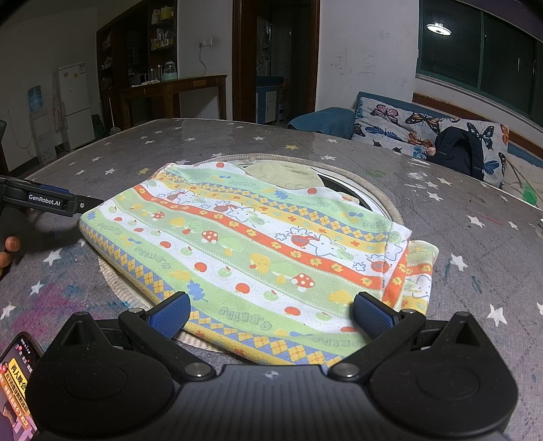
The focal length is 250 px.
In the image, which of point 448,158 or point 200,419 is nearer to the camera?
point 200,419

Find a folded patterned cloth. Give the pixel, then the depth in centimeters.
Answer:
(258, 248), 17.0 centimeters

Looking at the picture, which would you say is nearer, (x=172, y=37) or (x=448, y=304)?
(x=448, y=304)

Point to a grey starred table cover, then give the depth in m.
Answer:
[136,159], 0.366 m

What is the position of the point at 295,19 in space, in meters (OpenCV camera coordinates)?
(0.324, -3.252, 2.796)

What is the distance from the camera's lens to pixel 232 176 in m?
0.243

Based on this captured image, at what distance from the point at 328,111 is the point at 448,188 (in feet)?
4.333

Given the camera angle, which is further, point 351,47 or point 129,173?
point 351,47

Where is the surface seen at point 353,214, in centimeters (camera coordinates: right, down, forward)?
(6.5, -1.5, 19.9)

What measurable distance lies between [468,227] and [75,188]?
1.739ft

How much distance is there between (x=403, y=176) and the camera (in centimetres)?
32.7

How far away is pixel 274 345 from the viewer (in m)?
0.113

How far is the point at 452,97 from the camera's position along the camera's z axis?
126.8cm

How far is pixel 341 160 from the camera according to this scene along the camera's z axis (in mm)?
359

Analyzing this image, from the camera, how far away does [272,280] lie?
15.0 centimetres

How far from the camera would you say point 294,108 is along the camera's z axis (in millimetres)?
3389

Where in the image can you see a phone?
[17, 383]

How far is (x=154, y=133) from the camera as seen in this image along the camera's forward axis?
51.7cm

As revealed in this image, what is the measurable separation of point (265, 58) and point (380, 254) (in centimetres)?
385.9

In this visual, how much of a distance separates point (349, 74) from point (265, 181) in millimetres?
1811
